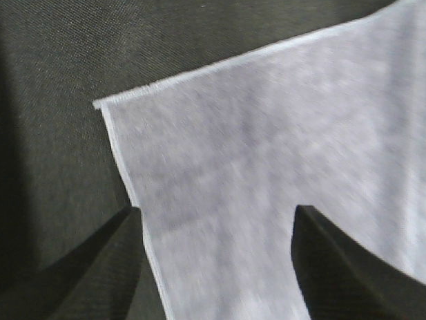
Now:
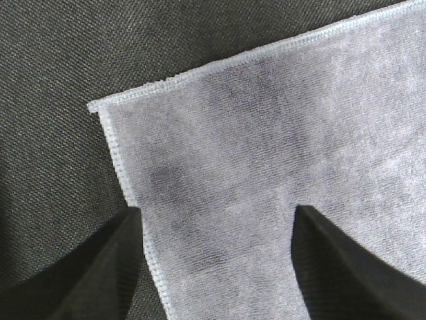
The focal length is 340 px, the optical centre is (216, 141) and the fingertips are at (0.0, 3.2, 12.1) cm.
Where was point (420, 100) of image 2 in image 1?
[334, 99]
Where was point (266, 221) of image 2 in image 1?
[225, 189]
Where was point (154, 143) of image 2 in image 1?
[141, 131]
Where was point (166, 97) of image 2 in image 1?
[150, 98]
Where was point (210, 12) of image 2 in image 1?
[181, 39]
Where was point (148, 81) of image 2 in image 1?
[137, 86]
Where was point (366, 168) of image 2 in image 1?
[298, 149]
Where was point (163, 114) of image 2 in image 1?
[149, 111]
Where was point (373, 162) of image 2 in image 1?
[303, 144]
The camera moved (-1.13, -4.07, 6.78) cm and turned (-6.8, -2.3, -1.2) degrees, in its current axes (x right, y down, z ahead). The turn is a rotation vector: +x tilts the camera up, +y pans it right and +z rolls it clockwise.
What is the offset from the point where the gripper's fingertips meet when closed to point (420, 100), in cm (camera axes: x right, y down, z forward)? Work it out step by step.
Match in image 1: (334, 99)
Lens distortion: small
With the camera's turn undone = (334, 99) rotated by (6.8, 2.3, 1.2) degrees = (354, 59)
Disparity in x = 354 - 420 = -66 px
Pixels from centre = 354 - 216 = 138 px
Depth = (focal length × move right - pixels from centre × move ahead) / disparity = (340 × (-1.13) - 138 × 6.78) / (-66) = (-384.2 - 935.64) / (-66) = -1319.84 / (-66) = 20.0 cm
Right of the camera = (x - centre x) × depth / focal length = (420 - 216) × 20.0 / 340 = 12.0 cm
Down from the camera = (y - centre y) × depth / focal length = (100 - 141) × 20.0 / 340 = -2.4 cm
Offset = (right, down, depth) - fingertips = (12.0, -2.4, 20.0) - (0.0, 3.2, 12.1) = (12.0, -5.6, 7.9) cm
Would closing now pinch that exact spot? no
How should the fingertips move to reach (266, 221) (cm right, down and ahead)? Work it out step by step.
Match in image 1: (225, 189)
Lens distortion: small
With the camera's turn undone = (225, 189) rotated by (6.8, 2.3, 1.2) degrees = (238, 149)
Disparity in y = 149 - 221 = -72 px
Pixels from centre = 149 - 141 = 8 px
Depth = (focal length × move down - pixels from centre × move ahead) / disparity = (340 × (-4.07) - 8 × 6.78) / (-72) = (-1383.8 - 54.24) / (-72) = -1438.04 / (-72) = 20.0 cm
Right of the camera = (x - centre x) × depth / focal length = (266 - 216) × 20.0 / 340 = 2.9 cm
Down from the camera = (y - centre y) × depth / focal length = (221 - 141) × 20.0 / 340 = 4.7 cm
Offset = (right, down, depth) - fingertips = (2.9, 4.7, 20.0) - (0.0, 3.2, 12.1) = (2.9, 1.5, 7.9) cm
Would closing now pinch that exact spot? no
